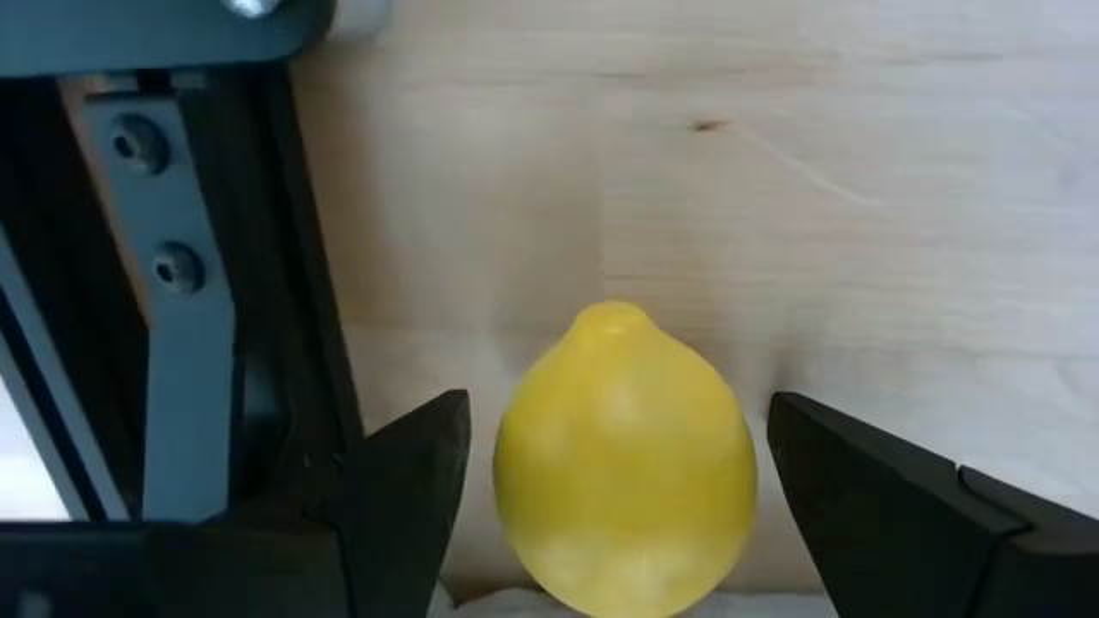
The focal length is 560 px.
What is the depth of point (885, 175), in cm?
9.4
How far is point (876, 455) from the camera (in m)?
0.074
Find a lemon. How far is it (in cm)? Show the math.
Pixel: (624, 464)
Edge pixels: (519, 386), (732, 564)
Apparent span = sqrt((732 - 519)**2 + (564 - 386)**2) = 278 px
Physical span ~ 4.7 cm
Distance = focal length * physical span / apparent span = 560 * 4.7 / 278 = 9.5 cm
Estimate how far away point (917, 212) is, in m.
0.096
